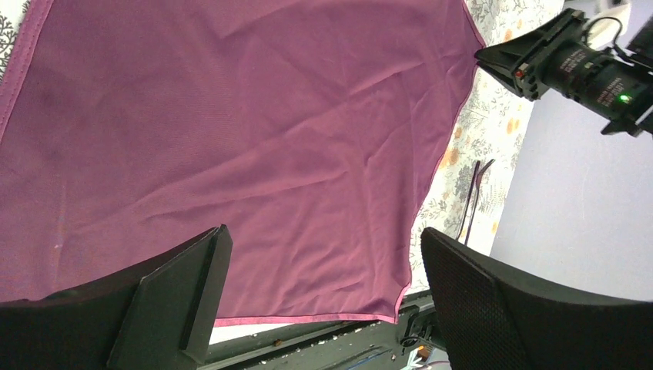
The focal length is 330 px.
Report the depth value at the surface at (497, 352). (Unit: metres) approximately 0.081 m
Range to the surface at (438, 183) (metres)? approximately 0.535 m
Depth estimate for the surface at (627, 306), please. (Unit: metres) approximately 0.046 m
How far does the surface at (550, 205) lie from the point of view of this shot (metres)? approximately 0.786 m
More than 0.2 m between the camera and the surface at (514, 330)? no
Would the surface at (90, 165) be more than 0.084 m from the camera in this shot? yes
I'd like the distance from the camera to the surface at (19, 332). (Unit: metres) approximately 0.050 m
